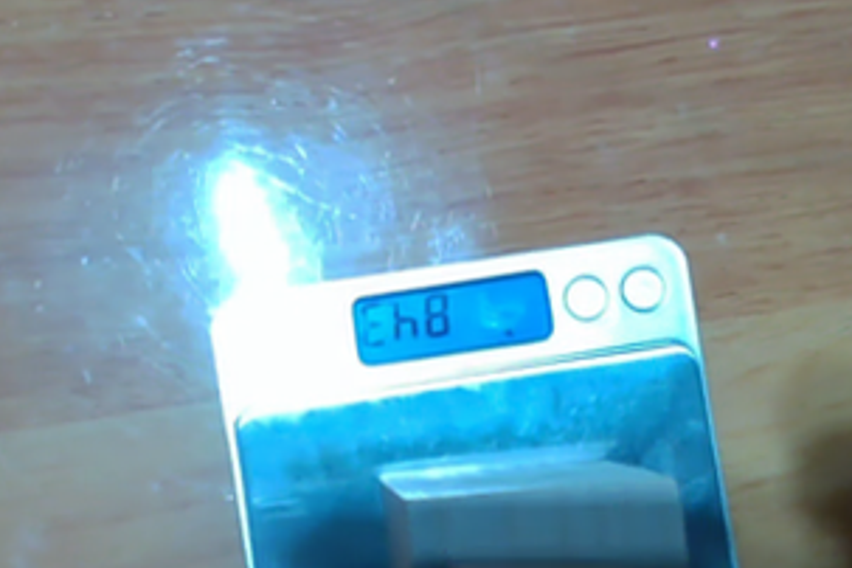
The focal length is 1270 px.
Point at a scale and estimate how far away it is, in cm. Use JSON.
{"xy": [470, 409], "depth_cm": 27.5}
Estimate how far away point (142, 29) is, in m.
0.292
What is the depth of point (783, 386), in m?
0.290
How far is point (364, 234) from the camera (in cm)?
29.0
